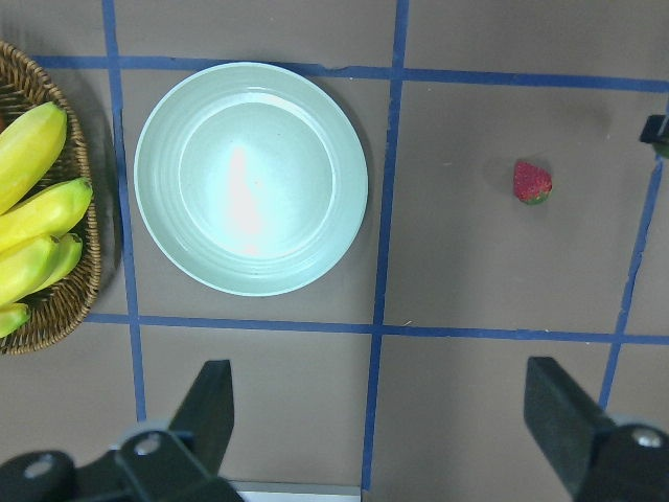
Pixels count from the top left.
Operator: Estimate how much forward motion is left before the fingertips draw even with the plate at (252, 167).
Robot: 283 mm.
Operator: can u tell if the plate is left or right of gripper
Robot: Left.
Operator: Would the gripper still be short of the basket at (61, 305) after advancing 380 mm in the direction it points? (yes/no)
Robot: No.
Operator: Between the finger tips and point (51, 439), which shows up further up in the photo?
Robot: The finger tips.
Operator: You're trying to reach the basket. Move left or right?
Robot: Left.
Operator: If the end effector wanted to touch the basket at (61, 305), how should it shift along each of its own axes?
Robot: Left: 276 mm / down: 72 mm / forward: 272 mm.
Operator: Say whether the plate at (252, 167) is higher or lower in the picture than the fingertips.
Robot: Higher.
